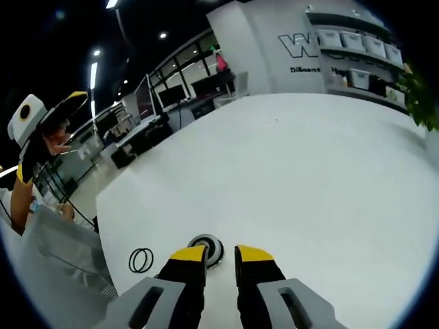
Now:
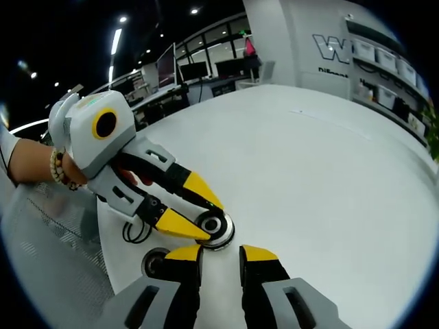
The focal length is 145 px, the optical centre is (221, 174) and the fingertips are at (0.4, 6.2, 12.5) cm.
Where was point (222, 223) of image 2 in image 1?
[212, 242]
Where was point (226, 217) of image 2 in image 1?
[212, 239]
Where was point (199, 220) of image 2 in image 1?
[193, 243]
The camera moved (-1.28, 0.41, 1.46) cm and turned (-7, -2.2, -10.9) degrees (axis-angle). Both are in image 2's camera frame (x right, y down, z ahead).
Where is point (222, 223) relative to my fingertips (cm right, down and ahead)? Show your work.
Same point in image 1: (212, 242)
Lens distortion: too large to triangulate
Estimated depth: about 13.5 cm
Right of the camera = (x - centre x) * depth / focal length = (222 - 221) * 13.5 / 145 = 0.1 cm
Down from the camera = (y - centre y) * depth / focal length = (223 - 174) * 13.5 / 145 = 4.6 cm
Offset = (right, down, depth) - fingertips = (0.1, 4.6, 13.5) - (0.4, 6.2, 12.5) = (-0.3, -1.6, 1.0) cm
If I closed now, would that point be between the fingertips? maybe
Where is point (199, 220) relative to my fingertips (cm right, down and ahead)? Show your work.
Same point in image 1: (193, 243)
Lens distortion: small
Corrected for the turn = (193, 243) rotated by (7, 2.2, 10.9) degrees = (190, 216)
Disparity in x = 190 - 199 = -9 px, too small to triangulate
Estimated depth: about 14.1 cm
Right of the camera: about -2.2 cm
Down from the camera: about 4.7 cm
Offset = (right, down, depth) - fingertips = (-2.2, 4.7, 14.1) - (0.4, 6.2, 12.5) = (-2.6, -1.5, 1.6) cm
If I closed now, would that point be between the fingertips? no
